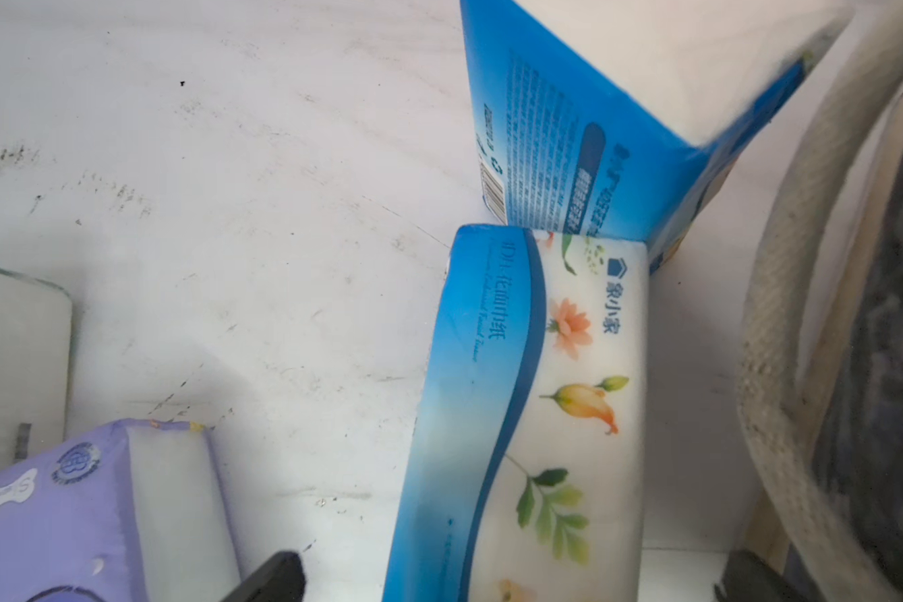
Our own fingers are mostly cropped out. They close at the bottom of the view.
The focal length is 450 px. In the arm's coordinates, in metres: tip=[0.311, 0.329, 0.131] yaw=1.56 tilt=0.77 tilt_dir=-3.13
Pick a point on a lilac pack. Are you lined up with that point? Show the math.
Lilac pack: pixel (52, 572)
Going straight down, the gripper lands at: (516, 569)
Offset right in the image: about -0.157 m
Offset up in the image: about -0.010 m
Image right, in the arm's axes = (cos(yaw), sin(yaw)) = (cos(1.56), sin(1.56)) = (0.011, 1.000)
Image up, in the arm's axes = (-sin(yaw), cos(yaw)) = (-1.000, 0.011)
Move = offset right * image right + offset up * image up = -0.157 * (0.011, 1.000) + (-0.010) * (-1.000, 0.011) = (0.008, -0.157) m
Goal = tip + move = (0.311, 0.329) + (0.008, -0.157) = (0.319, 0.172) m
Length of the move = sqrt(0.008^2 + (-0.157)^2) = 0.157 m
Lined up (within 0.02 m)? 0.157 >= 0.02, so no
